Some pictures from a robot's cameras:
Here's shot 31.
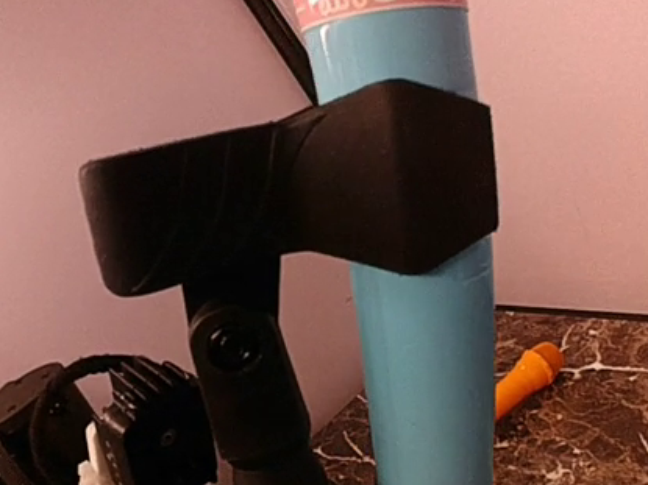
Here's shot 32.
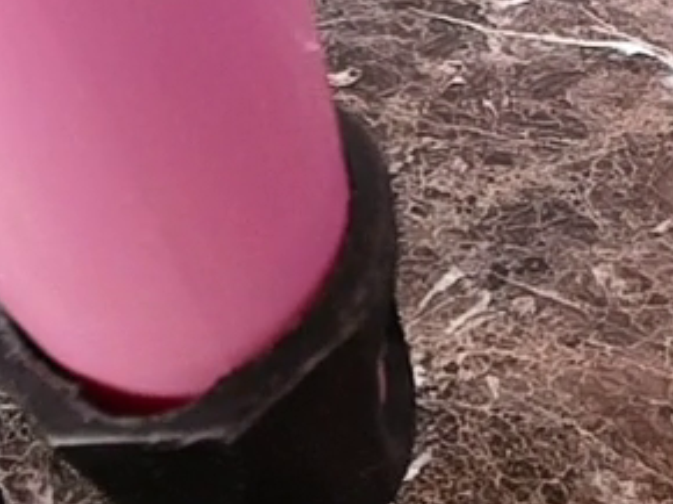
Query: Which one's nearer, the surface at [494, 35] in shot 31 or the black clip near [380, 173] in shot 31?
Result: The black clip near [380, 173] in shot 31 sits closer.
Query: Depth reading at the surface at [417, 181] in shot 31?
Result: Its depth is about 9.4 cm.
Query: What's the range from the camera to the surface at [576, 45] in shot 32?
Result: 38.1 cm, roughly.
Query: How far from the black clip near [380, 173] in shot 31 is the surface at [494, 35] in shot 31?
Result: It comes to 56.0 cm.
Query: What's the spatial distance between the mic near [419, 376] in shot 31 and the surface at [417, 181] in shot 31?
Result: Approximately 4.3 cm.
